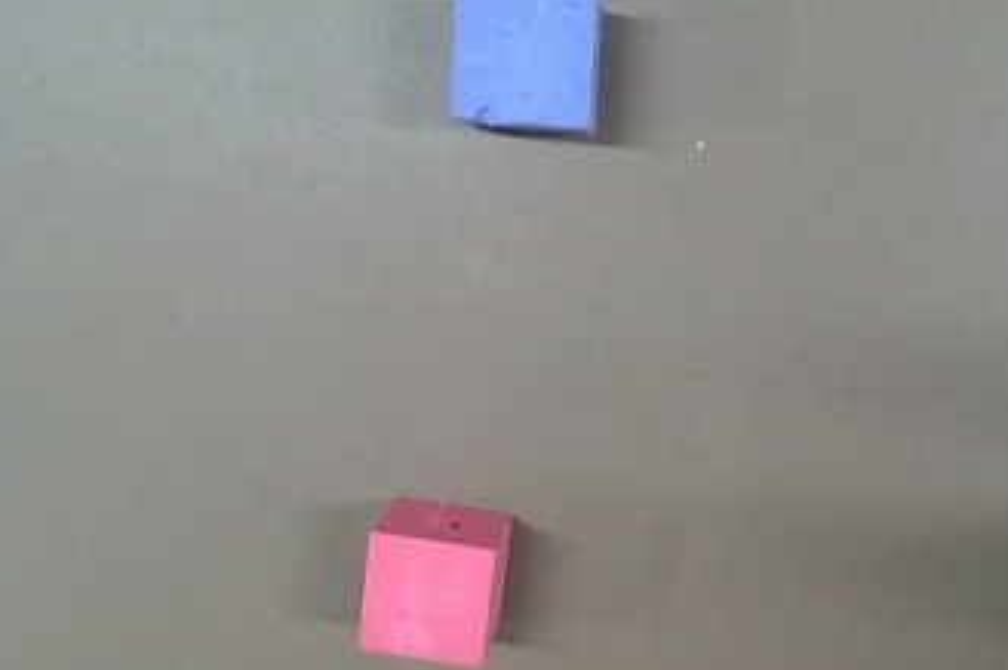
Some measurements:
(1) If rows were numbered upward starting from the bottom edge, which of the purple block at (527,41) or the pinkish-red cube at (437,557) would be in a lower-numbered row?
a) the pinkish-red cube b) the purple block
Solution: a
(2) A horizontal line sweeps down the photo from the top edge. Which of the purple block at (527,41) or the pinkish-red cube at (437,557) does it touch first?
a) the purple block b) the pinkish-red cube
Solution: a
